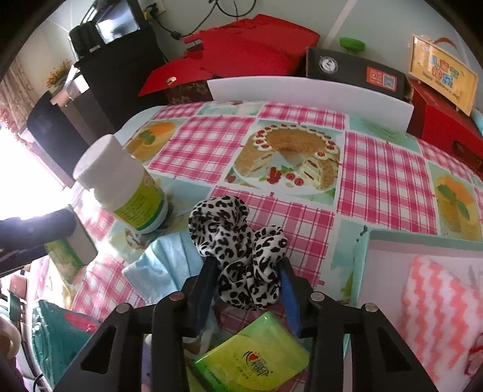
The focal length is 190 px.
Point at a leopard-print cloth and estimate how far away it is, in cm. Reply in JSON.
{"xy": [247, 255], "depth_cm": 12.0}
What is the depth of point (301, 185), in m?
0.171
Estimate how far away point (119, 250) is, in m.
0.179
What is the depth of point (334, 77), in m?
0.216
